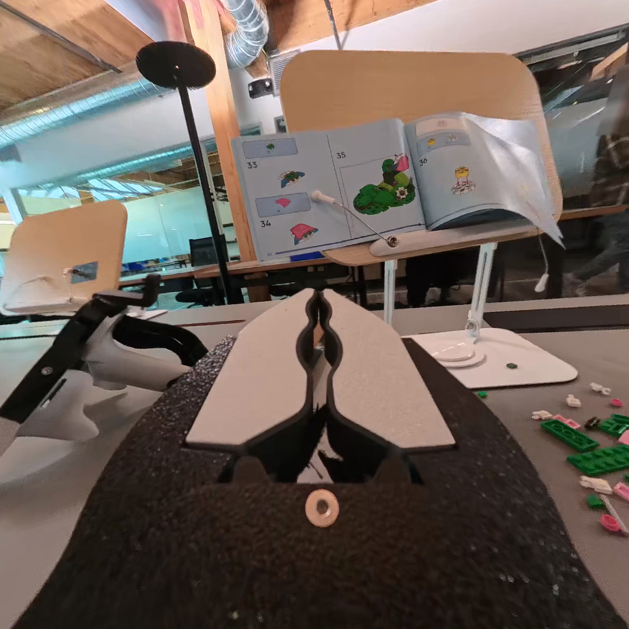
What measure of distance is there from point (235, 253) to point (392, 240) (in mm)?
4210

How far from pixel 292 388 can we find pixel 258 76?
4.489 m

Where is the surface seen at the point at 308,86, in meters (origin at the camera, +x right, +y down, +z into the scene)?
(-0.006, -0.243, 0.298)

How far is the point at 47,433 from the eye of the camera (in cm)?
21.2

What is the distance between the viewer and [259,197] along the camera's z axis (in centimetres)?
28.2

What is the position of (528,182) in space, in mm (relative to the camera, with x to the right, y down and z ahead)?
(253, -156, 328)

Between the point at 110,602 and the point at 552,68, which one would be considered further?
the point at 552,68

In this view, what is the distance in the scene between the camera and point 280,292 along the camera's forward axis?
284.7cm

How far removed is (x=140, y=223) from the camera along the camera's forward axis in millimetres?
4555

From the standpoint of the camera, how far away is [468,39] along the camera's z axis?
9.569 feet

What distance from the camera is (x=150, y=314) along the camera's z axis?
73.0 centimetres

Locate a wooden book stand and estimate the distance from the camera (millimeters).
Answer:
(411, 95), 320 millimeters

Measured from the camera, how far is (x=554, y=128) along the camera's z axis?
3.035m

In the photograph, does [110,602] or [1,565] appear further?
[1,565]

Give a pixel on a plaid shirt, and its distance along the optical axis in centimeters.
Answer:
(623, 181), 206.0 centimeters

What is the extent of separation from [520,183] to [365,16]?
4.086m

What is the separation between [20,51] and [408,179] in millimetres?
5529

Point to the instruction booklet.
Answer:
[331, 189]

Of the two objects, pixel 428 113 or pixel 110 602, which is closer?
pixel 110 602

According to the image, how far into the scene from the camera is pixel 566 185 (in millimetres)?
3134
